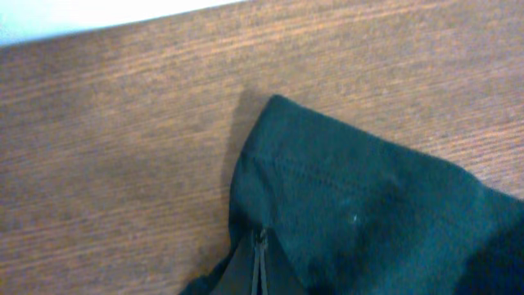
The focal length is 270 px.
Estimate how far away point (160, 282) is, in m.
0.099
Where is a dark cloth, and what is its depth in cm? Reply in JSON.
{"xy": [391, 225], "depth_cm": 10.2}
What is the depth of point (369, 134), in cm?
11.2
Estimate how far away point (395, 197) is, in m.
0.105
